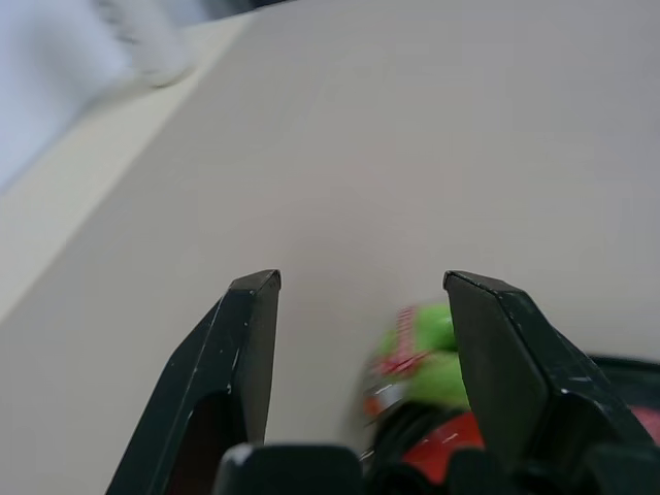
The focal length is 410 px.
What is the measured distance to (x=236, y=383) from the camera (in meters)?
0.062

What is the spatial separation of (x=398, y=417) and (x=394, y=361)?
0.020 m

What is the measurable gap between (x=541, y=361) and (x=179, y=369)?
57 mm

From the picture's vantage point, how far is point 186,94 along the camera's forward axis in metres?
0.479

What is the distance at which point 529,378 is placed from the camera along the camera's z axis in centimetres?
6.4

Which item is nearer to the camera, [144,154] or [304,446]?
[304,446]

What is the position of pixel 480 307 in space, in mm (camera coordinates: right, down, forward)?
(30, 12, 83)

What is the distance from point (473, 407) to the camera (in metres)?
0.083

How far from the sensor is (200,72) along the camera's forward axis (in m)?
0.514

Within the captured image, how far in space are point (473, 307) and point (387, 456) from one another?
0.284 ft

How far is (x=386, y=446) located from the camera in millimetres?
148

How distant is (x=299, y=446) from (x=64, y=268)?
351 mm

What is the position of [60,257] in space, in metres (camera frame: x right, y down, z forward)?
(-0.231, 0.007, 0.344)

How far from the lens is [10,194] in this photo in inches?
17.91

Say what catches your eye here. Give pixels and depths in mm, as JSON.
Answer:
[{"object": "charm", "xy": [422, 356], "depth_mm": 152}]

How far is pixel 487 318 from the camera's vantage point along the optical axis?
0.079 metres

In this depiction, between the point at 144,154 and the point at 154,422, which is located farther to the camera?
the point at 144,154
